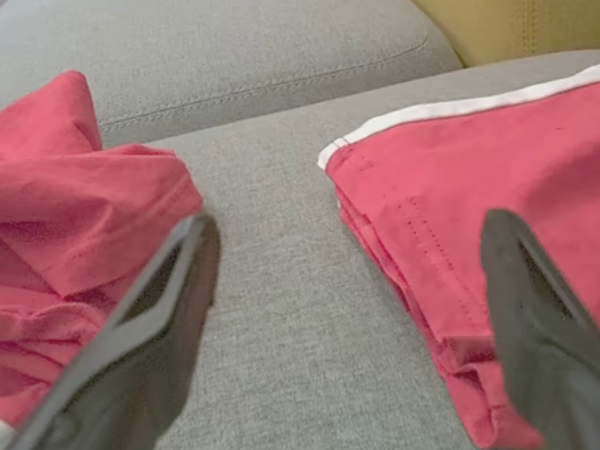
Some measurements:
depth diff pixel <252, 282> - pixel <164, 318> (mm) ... 186
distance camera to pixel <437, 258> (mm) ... 220
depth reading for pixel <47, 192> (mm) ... 240
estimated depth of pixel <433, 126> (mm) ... 285
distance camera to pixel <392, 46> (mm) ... 593
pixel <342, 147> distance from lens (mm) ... 295
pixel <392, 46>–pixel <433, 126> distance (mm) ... 332
